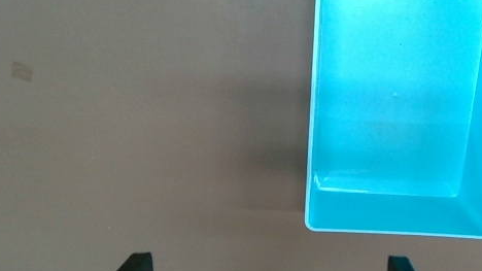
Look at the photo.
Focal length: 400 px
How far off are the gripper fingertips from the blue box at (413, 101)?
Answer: 444 mm
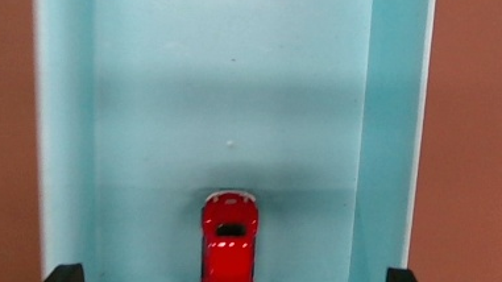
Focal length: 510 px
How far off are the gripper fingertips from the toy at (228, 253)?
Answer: 232 mm
